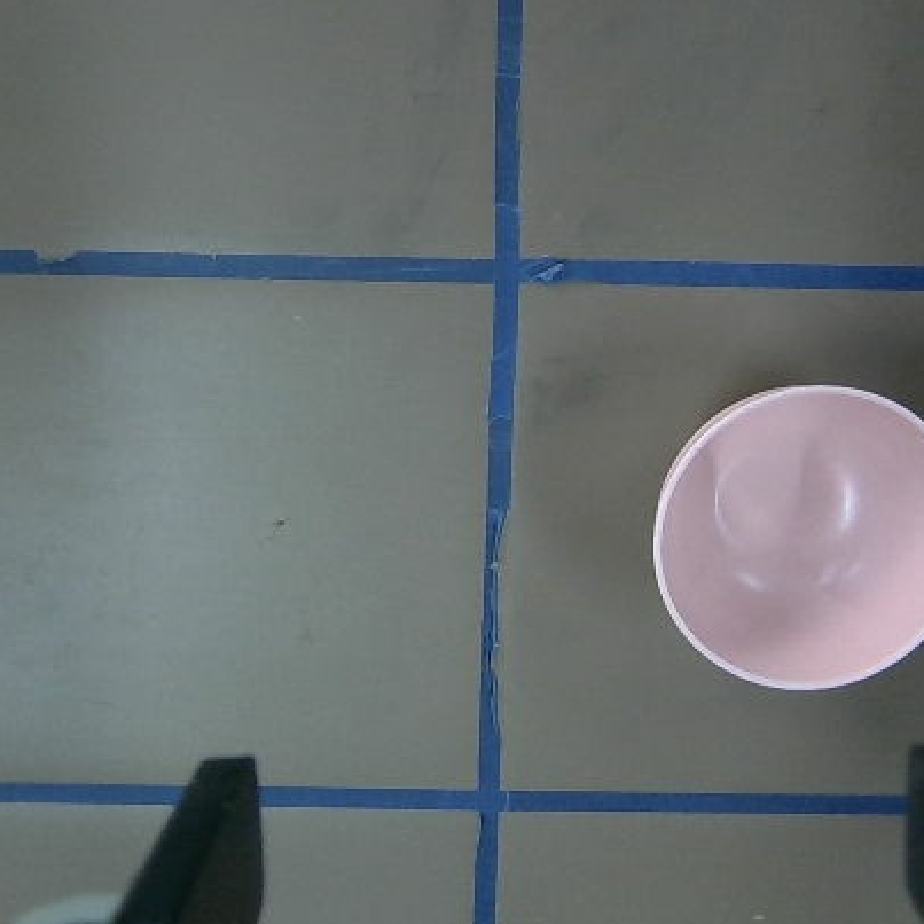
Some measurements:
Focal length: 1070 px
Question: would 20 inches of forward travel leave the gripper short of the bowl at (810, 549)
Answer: No

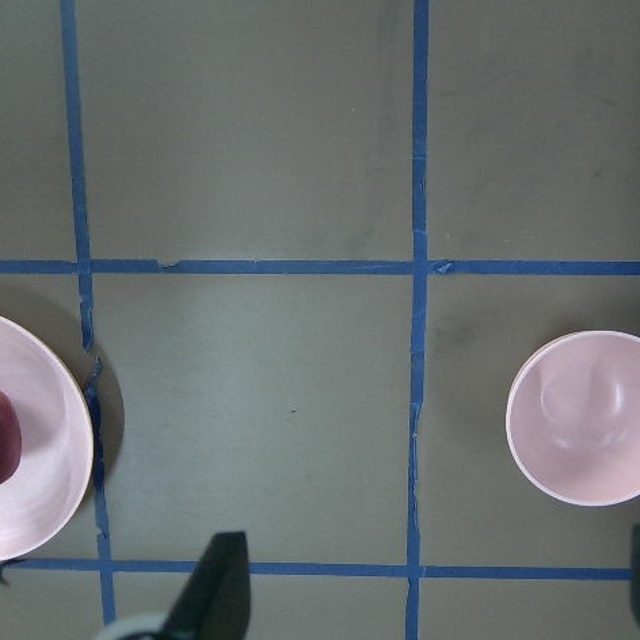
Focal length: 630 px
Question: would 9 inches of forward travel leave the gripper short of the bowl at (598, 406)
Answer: Yes

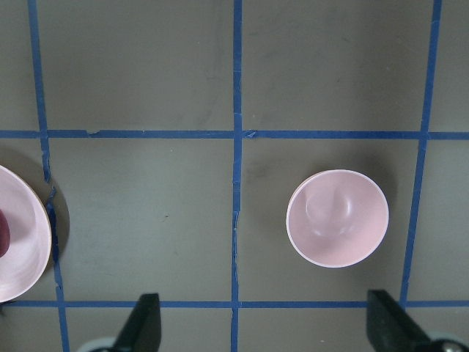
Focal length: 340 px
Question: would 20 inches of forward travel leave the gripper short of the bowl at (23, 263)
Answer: No

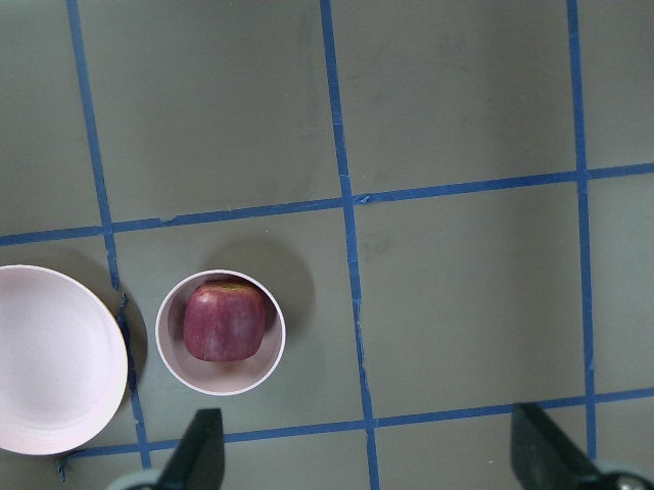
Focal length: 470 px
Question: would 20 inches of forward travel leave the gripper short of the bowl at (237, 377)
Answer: No

